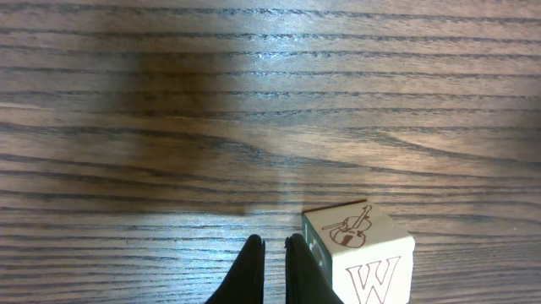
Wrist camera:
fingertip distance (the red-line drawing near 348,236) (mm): 28
